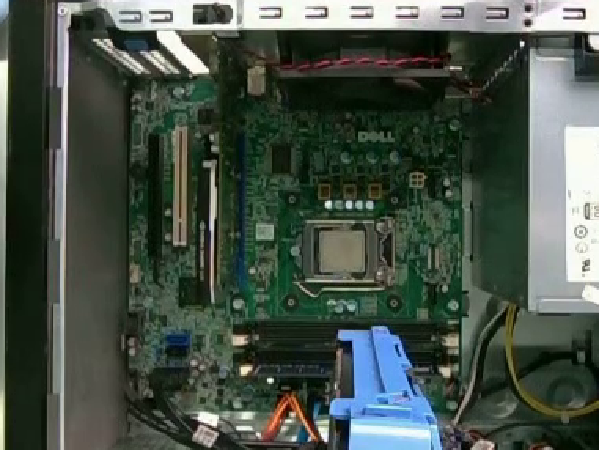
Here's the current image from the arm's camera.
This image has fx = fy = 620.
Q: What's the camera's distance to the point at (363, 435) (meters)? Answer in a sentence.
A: The point at (363, 435) has a depth from the camera of 0.123m.
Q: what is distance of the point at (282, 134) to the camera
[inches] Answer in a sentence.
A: The estimated depth of the point at (282, 134) from the camera is 18.0in.
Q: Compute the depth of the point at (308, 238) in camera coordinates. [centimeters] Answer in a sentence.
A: The distance from the camera to the point at (308, 238) is 44.9cm.
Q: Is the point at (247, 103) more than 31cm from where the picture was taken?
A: Yes.
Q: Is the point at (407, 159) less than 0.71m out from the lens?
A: Yes.
